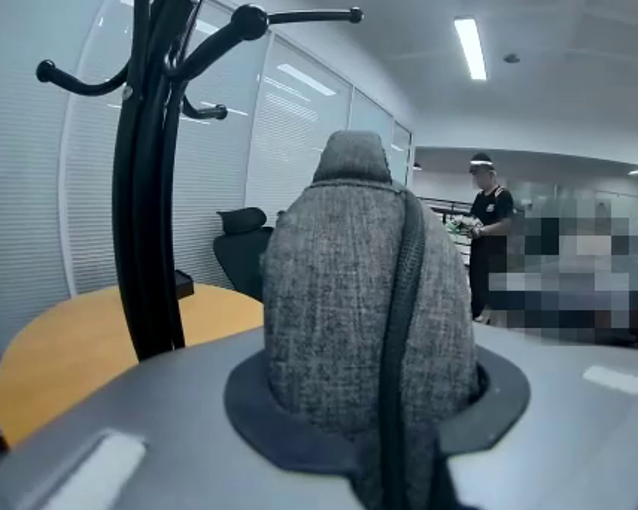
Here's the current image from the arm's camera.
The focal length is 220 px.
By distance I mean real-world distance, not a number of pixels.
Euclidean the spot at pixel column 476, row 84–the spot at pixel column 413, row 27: 1.39 m
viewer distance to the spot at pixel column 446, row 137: 3.00 m
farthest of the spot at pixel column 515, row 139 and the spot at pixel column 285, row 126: the spot at pixel column 515, row 139
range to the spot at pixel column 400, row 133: 2.90 m
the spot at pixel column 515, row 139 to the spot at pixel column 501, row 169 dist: 1.13 m
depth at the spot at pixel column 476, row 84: 2.05 m
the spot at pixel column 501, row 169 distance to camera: 3.28 m
